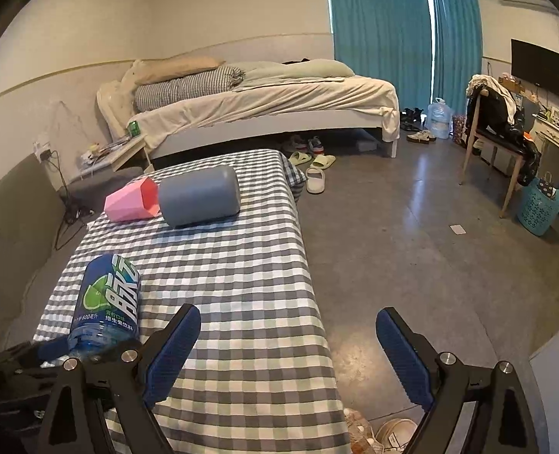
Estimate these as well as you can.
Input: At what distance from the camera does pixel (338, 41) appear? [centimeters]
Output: Roughly 225.8 cm
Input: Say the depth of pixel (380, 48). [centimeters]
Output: Roughly 227.9 cm
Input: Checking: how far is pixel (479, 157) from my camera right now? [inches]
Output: Roughly 67.7 in
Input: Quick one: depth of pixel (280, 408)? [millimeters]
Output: Roughly 128 mm
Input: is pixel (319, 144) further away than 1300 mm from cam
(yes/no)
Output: Yes
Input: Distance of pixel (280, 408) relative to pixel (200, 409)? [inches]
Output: Roughly 2.4 in
